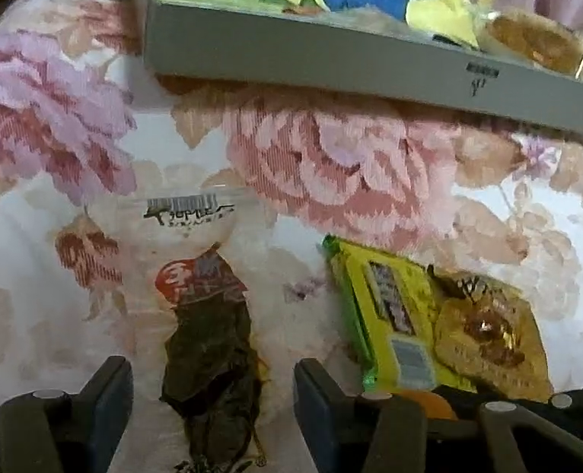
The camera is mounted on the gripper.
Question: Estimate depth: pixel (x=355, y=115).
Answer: roughly 31.9 centimetres

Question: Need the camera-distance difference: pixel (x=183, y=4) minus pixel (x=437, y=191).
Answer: roughly -11.2 centimetres

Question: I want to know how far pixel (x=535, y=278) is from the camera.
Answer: roughly 32.8 centimetres

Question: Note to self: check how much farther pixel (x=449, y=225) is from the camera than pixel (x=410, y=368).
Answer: roughly 12.5 centimetres

